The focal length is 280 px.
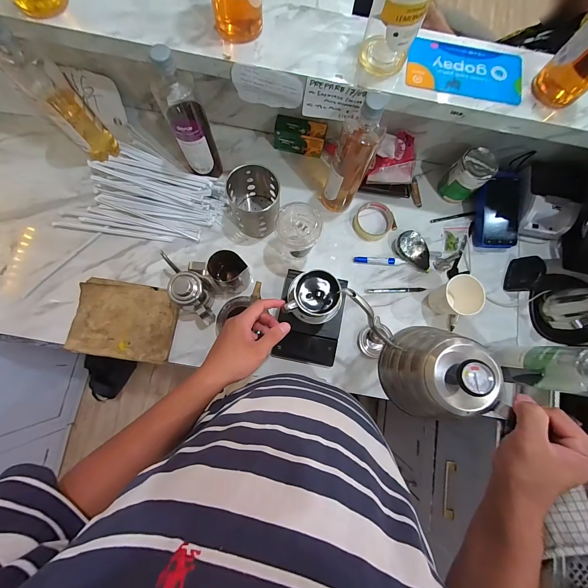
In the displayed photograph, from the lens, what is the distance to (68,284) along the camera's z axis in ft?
2.00

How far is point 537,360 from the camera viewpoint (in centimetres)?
44.3

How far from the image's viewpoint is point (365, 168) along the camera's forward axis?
52.3cm

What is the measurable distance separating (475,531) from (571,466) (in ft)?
0.42

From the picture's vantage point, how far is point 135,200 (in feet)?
2.05

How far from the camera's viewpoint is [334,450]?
0.28 metres

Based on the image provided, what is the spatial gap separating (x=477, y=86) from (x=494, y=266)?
380 mm

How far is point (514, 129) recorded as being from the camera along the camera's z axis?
17.76 inches

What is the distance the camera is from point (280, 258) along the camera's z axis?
2.069 feet

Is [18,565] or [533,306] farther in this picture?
[533,306]

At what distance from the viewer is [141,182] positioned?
0.61 metres

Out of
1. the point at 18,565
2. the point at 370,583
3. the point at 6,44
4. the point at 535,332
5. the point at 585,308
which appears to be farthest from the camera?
the point at 535,332

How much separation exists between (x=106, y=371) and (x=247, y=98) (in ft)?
3.93

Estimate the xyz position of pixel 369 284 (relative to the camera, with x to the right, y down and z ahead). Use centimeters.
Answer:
(17.0, -2.2, 63.8)

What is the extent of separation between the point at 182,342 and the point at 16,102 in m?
0.67

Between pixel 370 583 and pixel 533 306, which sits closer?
pixel 370 583

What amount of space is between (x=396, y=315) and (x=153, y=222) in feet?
1.89

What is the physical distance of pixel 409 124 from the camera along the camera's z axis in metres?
0.62

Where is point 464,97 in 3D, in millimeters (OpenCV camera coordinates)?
(258, -298, 426)

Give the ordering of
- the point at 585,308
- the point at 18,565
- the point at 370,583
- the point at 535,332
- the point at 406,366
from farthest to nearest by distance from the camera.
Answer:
the point at 535,332
the point at 585,308
the point at 406,366
the point at 18,565
the point at 370,583

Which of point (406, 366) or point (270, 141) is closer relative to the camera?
point (406, 366)

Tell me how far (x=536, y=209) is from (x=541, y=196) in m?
0.03

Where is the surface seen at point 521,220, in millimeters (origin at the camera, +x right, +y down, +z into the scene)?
(509, -164, 628)
